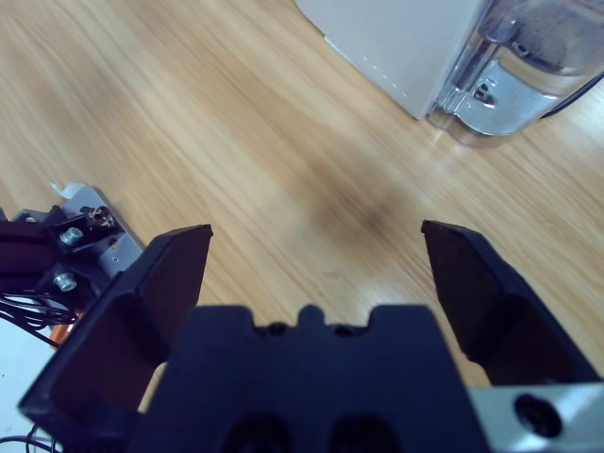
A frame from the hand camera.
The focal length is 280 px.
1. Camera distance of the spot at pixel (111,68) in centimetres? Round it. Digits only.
30
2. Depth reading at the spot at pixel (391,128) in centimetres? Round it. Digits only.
25
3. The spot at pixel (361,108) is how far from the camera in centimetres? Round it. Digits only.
26
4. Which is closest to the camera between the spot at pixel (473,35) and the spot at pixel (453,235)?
spot at pixel (453,235)
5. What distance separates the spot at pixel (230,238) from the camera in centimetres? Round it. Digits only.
26
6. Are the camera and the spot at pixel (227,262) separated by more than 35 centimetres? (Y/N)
N
